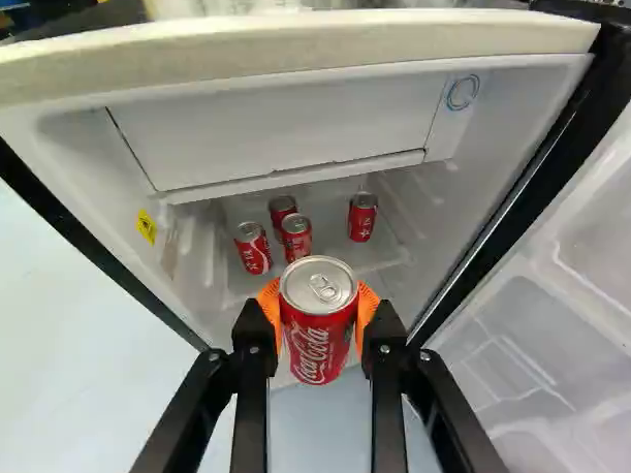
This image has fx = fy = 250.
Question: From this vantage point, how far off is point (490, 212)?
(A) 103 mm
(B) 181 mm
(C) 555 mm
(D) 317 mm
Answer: (D)

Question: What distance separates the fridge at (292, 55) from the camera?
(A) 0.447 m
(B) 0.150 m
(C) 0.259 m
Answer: (B)

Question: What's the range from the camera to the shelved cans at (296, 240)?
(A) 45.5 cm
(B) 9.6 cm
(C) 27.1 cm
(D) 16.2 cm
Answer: (A)

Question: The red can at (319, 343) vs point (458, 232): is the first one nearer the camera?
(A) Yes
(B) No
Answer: (A)

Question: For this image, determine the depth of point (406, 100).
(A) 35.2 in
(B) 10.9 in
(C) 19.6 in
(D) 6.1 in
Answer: (B)

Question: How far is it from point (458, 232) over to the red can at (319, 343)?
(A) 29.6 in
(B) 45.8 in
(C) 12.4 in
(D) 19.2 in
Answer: (C)

